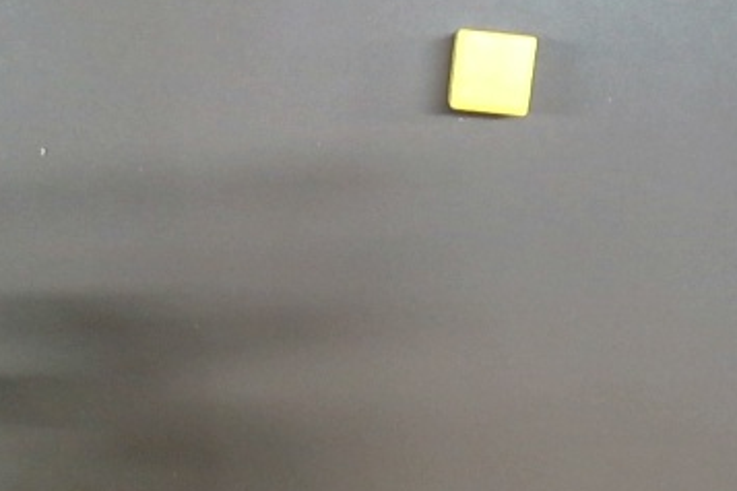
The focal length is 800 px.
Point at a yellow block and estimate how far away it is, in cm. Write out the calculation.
Pixel: (496, 75)
Edges: (487, 117), (495, 32)
Size in the image = √((495 - 487)² + (117 - 32)²) = 85 px
Actual size ≈ 5.4 cm
Distance = focal length × actual size / size in the image = 800 × 5.4 / 85 = 50.8 cm
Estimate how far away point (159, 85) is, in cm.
55.7
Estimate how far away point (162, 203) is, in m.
0.579
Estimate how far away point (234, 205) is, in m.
0.579
